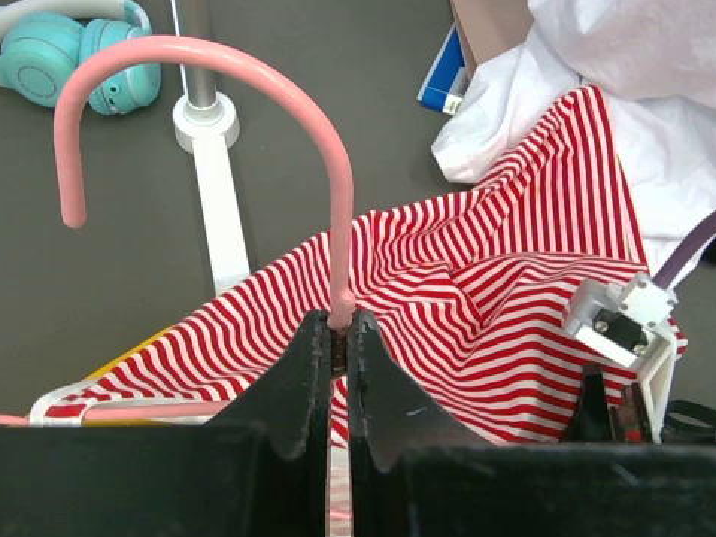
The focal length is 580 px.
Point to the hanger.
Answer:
(203, 45)

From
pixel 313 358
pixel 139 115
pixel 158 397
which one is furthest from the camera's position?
pixel 139 115

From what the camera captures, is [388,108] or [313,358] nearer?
[313,358]

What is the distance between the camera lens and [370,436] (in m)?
0.07

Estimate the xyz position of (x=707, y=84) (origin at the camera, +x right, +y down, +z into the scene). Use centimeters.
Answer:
(25.5, -13.4, 42.6)

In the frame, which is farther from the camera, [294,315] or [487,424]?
[294,315]

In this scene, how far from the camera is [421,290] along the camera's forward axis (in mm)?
423

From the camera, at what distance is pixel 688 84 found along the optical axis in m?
0.43

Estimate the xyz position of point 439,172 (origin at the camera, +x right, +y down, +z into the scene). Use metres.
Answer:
(0.074, -0.088, 0.534)

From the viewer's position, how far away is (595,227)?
0.47 meters

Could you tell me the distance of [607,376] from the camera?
1.138ft

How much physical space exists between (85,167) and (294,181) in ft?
0.62

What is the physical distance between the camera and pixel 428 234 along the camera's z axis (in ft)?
1.48

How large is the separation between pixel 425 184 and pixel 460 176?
1.58 inches

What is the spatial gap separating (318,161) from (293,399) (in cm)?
45.7

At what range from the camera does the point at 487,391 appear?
0.39 metres

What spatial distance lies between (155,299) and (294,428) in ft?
1.37

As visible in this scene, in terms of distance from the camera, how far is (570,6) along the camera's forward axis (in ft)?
1.46
